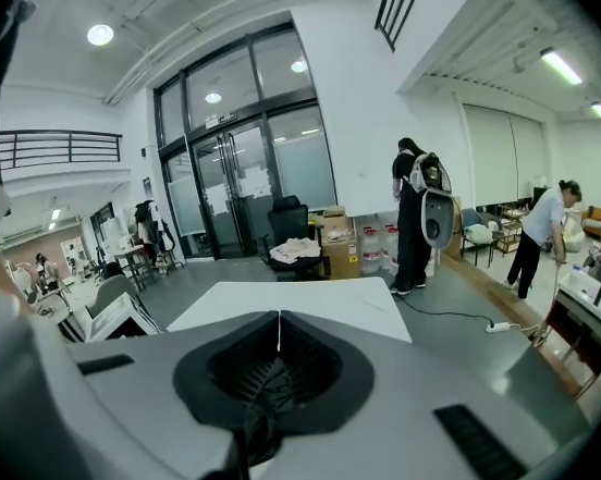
The surface at (166, 226) lies at roughly 2.6m from the camera.
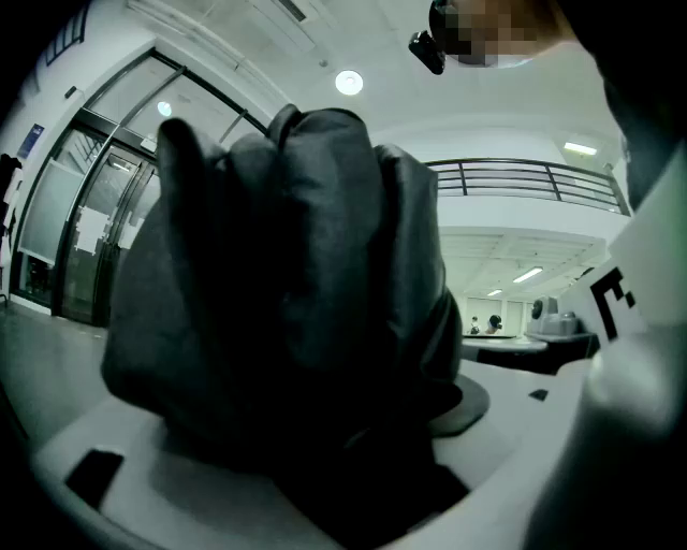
The surface at (444, 197) lies at roughly 1.9m from the camera.
